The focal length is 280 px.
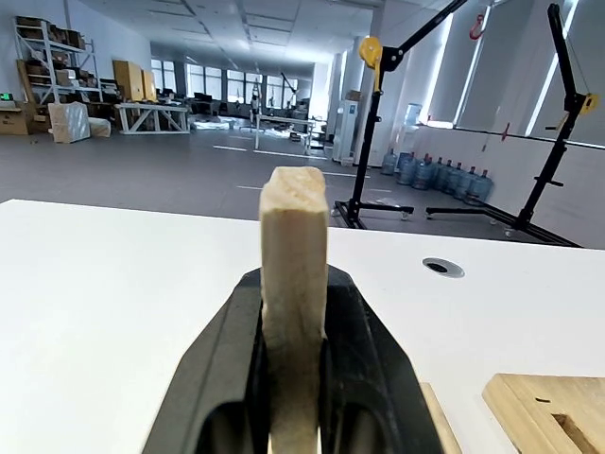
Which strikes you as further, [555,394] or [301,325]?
[555,394]

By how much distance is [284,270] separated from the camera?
58 millimetres

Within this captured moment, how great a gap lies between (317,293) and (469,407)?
0.743 feet

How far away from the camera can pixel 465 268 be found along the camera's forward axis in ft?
1.405

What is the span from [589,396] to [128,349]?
35.7cm

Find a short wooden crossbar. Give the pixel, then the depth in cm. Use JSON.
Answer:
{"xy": [295, 264], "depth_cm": 5.7}

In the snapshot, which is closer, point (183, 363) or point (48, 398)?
point (183, 363)

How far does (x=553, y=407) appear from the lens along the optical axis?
0.663ft

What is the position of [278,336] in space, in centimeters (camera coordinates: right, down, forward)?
(-0.5, 1.9, 6.2)

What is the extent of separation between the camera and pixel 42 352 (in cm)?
21.9

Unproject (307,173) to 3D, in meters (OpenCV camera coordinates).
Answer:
(0.001, -0.018, 0.070)

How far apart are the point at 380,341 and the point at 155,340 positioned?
0.236 metres

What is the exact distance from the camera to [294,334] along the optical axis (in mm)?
61

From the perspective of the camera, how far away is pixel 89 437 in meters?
0.170

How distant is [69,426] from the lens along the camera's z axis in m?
0.175

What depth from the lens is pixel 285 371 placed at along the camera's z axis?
6.5cm
